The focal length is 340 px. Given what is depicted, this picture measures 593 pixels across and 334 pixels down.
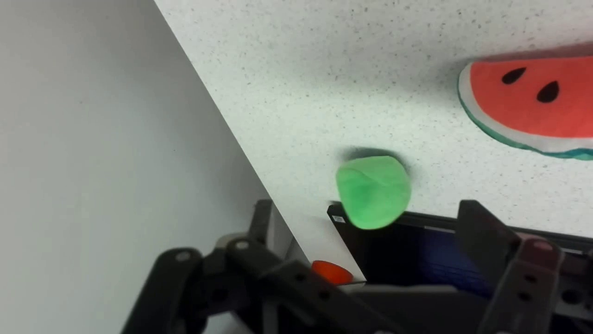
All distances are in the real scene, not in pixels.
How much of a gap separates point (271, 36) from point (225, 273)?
18.8 centimetres

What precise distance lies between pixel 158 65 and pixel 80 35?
0.084m

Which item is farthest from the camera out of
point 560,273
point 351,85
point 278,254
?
point 278,254

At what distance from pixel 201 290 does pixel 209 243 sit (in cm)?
41.7

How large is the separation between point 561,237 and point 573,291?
245 millimetres

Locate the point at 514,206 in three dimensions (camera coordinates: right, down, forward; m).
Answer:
(0.191, 0.034, 0.301)

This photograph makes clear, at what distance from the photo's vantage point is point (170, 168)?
16.16 inches

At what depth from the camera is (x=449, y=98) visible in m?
0.233

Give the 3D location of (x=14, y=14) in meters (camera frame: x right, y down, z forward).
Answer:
(-0.202, -0.109, 0.243)

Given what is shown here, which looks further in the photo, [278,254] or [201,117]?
[278,254]

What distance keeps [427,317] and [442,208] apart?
0.284 metres

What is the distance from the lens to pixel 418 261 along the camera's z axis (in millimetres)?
439

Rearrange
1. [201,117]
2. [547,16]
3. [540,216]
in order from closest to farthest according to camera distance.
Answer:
[547,16] → [540,216] → [201,117]

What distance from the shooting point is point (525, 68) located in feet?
0.585

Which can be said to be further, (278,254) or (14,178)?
(278,254)

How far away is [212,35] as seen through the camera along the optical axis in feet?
0.888

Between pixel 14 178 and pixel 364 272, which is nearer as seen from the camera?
pixel 14 178

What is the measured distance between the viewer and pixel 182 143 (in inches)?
16.49

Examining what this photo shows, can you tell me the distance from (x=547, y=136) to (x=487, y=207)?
166mm

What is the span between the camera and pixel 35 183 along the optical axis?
28.0cm

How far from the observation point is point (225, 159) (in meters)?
0.505

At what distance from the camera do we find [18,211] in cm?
27.4

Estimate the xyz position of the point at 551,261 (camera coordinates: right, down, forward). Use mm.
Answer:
(79, 29, 106)
